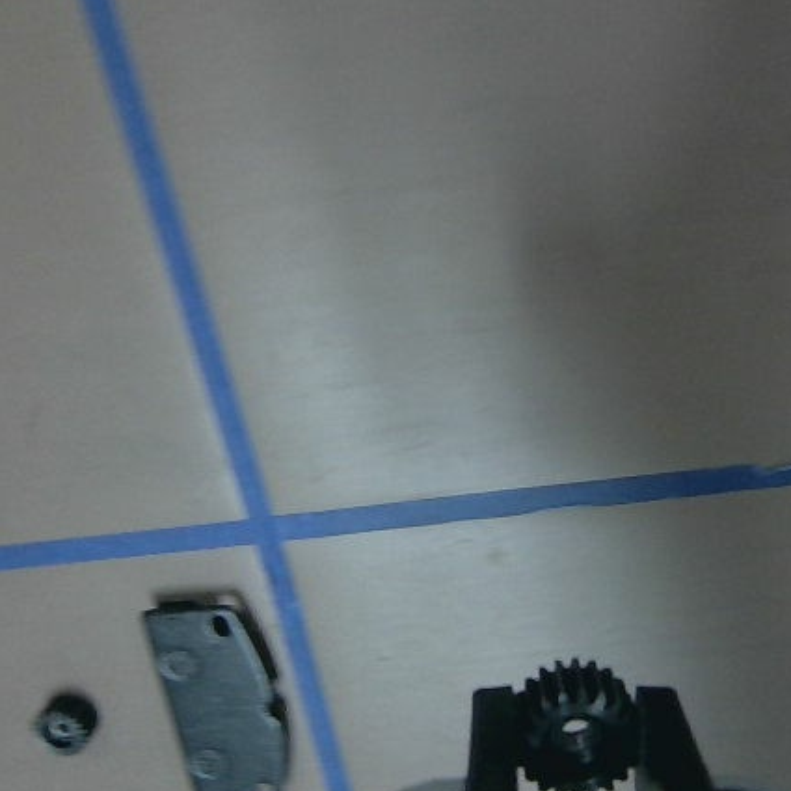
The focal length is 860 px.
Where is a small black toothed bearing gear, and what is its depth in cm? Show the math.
Location: (66, 724)
Edges: (47, 743), (88, 702)
Span in the image = sqrt((88 - 47)**2 + (743 - 702)**2) = 58 px
True span ~ 2.2 cm
Distance from the camera = focal length * true span / span in the image = 860 * 2.2 / 58 = 32.6 cm
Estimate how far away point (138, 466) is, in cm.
30.7
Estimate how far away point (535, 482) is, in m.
0.303
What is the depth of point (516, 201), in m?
0.272
